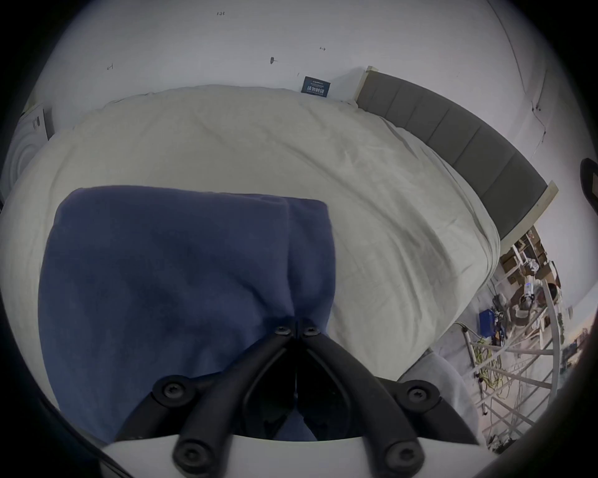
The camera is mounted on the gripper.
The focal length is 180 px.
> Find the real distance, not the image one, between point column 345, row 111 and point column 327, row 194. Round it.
65 centimetres
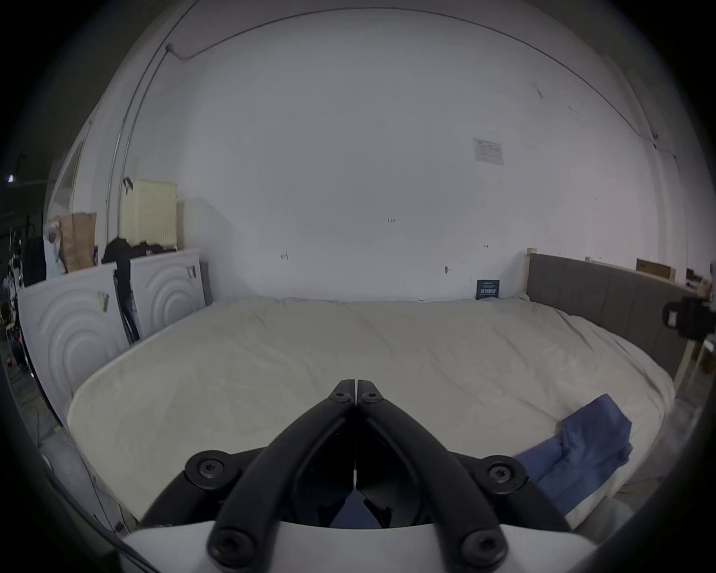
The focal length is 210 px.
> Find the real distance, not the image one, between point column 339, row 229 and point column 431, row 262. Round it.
57 centimetres
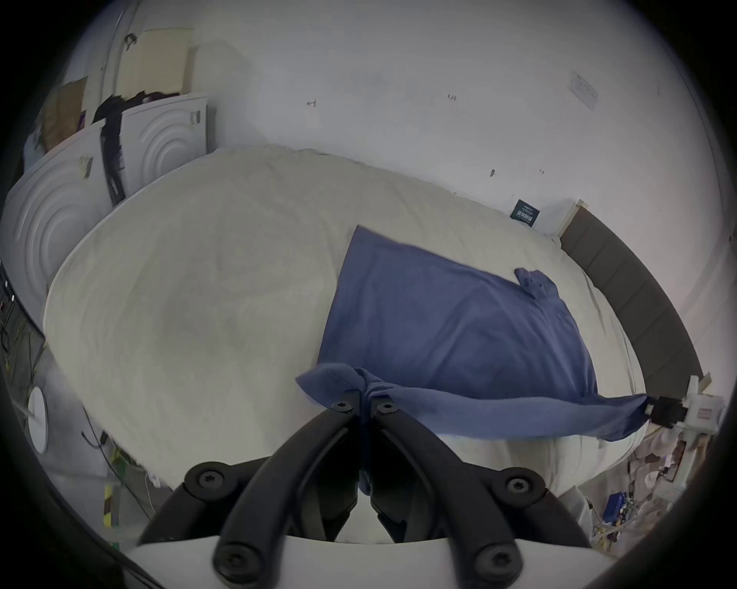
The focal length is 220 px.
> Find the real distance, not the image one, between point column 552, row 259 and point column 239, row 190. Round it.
117 centimetres
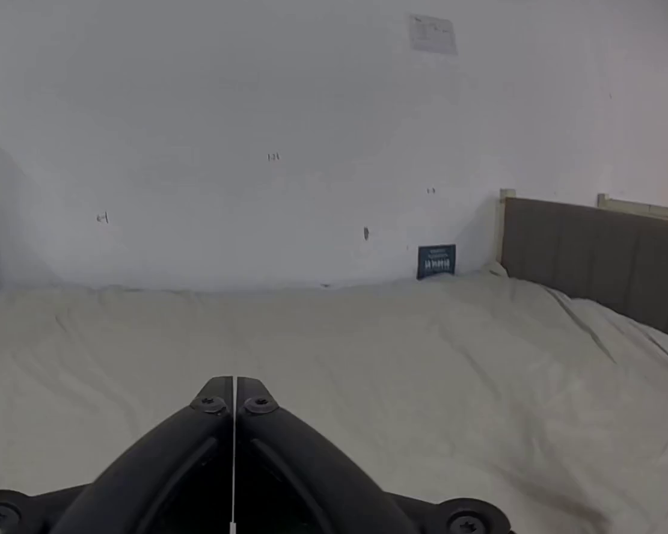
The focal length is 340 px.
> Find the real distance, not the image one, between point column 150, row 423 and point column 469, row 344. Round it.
67 centimetres
